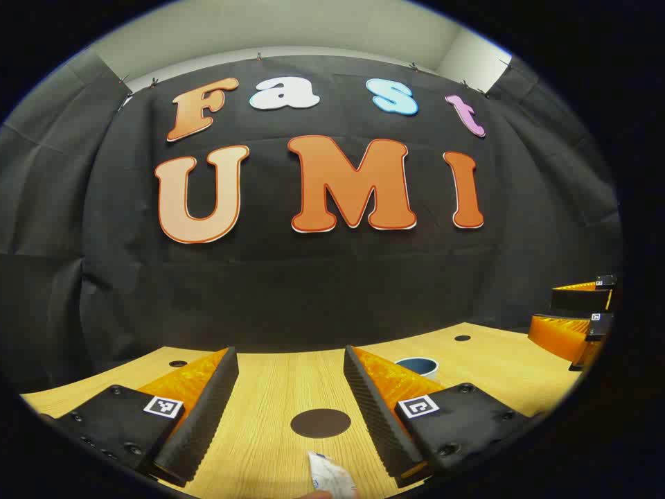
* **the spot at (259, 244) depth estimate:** 55.9 cm
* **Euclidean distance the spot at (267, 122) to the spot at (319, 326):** 71.3 cm
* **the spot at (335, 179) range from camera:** 59.9 cm
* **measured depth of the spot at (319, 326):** 57.7 cm
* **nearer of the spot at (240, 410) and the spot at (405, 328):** the spot at (240, 410)
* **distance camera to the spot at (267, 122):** 56.9 cm
